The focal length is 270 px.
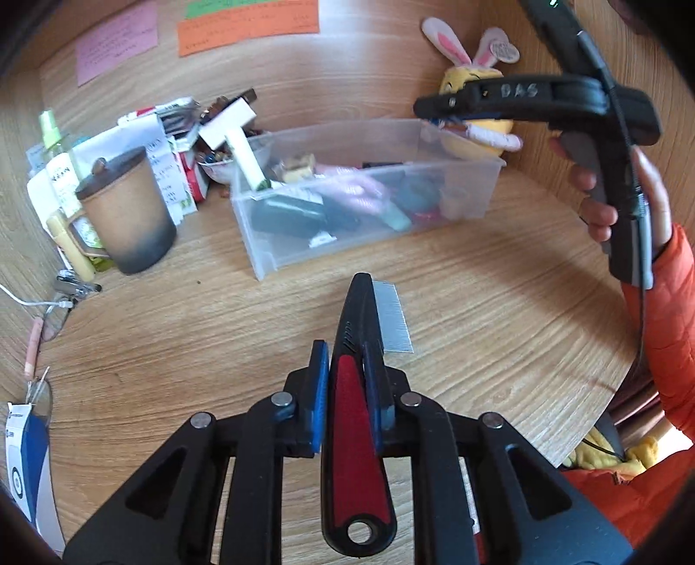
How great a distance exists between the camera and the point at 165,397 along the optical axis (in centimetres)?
14.1

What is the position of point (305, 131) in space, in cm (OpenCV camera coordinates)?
(-5.1, -18.0, 28.1)

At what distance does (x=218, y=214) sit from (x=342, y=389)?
0.280m

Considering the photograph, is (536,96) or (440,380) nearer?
(536,96)

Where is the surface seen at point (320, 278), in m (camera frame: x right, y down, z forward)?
(-0.022, -0.002, 0.217)

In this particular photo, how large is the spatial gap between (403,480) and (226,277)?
0.206 meters

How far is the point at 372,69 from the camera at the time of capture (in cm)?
34.0

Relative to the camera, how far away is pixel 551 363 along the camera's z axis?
0.151 m

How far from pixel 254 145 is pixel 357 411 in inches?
11.93

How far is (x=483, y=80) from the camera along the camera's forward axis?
0.101 metres

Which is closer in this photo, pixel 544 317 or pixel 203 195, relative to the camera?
pixel 544 317

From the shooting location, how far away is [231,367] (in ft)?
0.529

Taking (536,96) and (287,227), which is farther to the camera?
(287,227)

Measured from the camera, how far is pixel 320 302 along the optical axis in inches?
7.86

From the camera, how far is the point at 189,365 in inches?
6.29

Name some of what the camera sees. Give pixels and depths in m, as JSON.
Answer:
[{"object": "bin", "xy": [487, 169], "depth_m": 0.222}, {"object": "lidded brown cup", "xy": [128, 212], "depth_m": 0.181}, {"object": "comb", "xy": [355, 417], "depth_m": 0.082}]

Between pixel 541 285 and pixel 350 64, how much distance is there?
0.412 meters

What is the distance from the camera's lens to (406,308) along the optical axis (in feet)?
0.635
